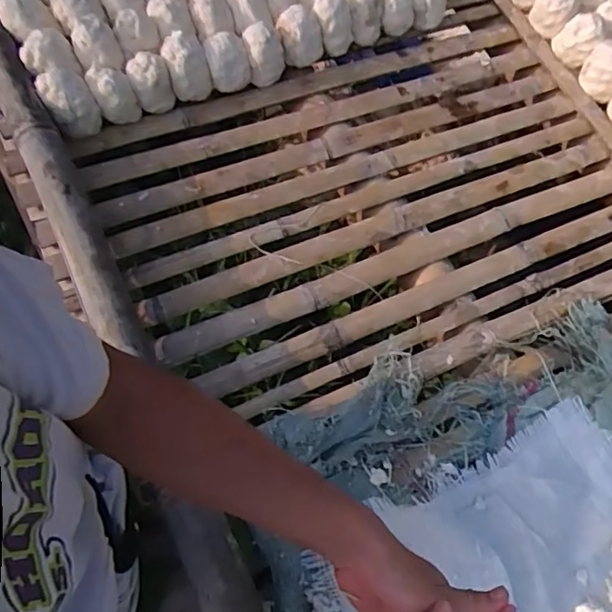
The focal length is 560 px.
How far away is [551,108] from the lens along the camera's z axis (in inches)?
40.50

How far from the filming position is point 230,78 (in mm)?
882

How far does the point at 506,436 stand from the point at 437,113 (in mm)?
557

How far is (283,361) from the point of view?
0.759 m

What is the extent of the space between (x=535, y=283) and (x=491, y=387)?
0.200m

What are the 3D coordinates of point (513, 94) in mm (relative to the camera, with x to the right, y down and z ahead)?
(384, -392, 1030)

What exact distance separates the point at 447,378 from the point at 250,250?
341 mm

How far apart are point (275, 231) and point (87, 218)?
0.261 metres

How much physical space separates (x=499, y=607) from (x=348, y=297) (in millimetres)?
456

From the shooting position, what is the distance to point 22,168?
79.7cm

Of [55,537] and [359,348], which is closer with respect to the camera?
[55,537]

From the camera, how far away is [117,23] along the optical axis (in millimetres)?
820

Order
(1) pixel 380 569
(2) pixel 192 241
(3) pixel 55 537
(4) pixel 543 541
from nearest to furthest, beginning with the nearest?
(3) pixel 55 537, (1) pixel 380 569, (4) pixel 543 541, (2) pixel 192 241

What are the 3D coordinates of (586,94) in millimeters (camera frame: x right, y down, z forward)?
(522, -393, 1036)

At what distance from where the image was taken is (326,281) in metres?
0.817

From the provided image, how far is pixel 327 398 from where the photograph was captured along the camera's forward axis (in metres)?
0.741

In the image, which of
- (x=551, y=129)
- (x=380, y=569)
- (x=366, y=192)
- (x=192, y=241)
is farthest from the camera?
(x=551, y=129)

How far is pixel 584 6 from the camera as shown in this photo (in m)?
1.043

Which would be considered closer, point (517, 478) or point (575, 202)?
point (517, 478)

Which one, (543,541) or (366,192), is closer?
(543,541)

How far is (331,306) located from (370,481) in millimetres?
246

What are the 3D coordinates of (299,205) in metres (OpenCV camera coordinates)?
(-0.010, -0.156, 0.859)

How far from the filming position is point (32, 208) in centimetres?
78.5
